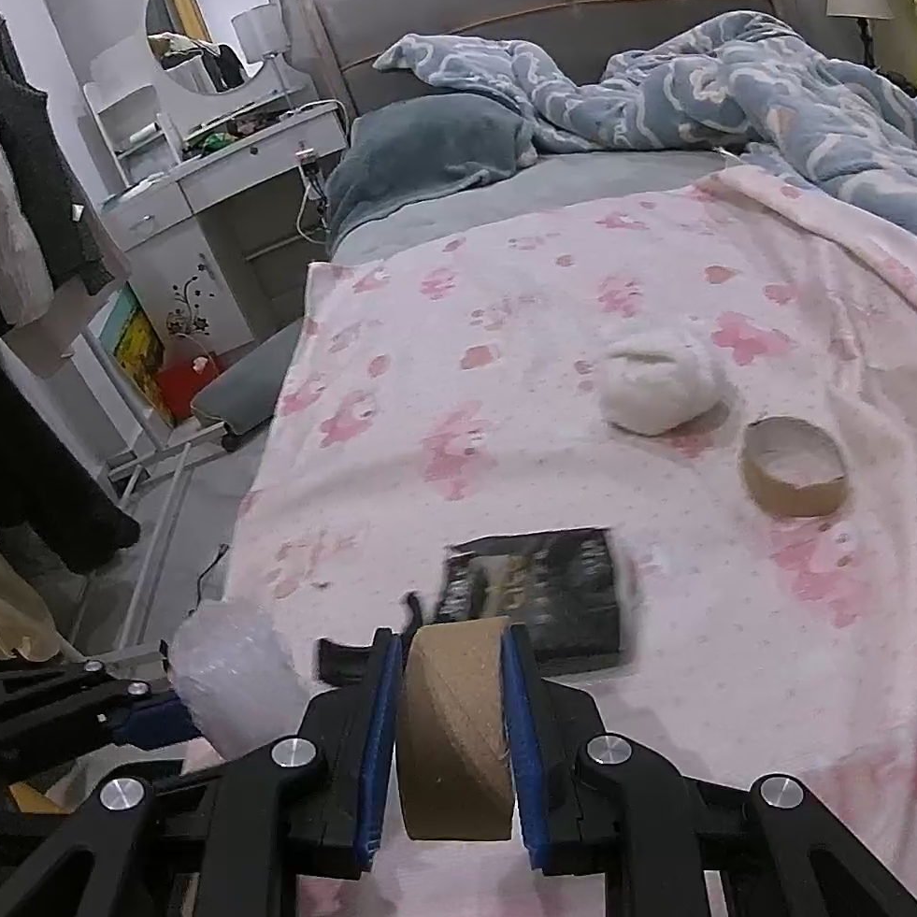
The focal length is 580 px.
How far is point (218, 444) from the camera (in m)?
1.369
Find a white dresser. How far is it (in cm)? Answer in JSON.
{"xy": [209, 190], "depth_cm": 134.1}
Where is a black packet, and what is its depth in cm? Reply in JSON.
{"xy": [537, 592], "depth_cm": 20.4}
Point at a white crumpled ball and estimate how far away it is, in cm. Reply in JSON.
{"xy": [657, 391], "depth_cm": 25.8}
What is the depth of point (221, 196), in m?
1.358
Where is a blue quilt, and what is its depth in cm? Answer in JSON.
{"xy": [825, 106], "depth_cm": 40.1}
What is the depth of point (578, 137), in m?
0.888
